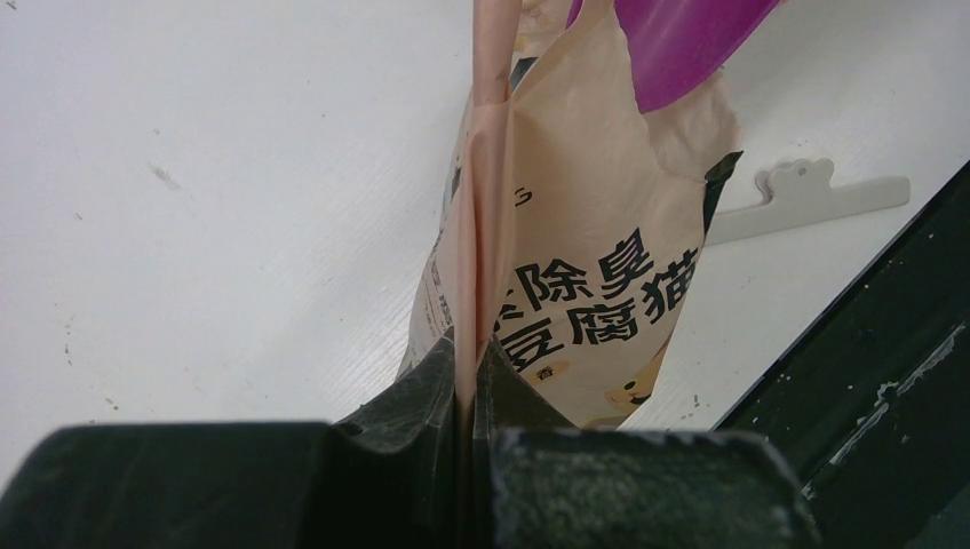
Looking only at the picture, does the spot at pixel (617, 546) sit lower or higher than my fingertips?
Lower.
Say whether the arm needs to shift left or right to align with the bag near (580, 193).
Right.
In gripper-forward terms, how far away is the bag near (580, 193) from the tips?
2.8 centimeters.
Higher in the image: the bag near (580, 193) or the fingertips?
The bag near (580, 193).
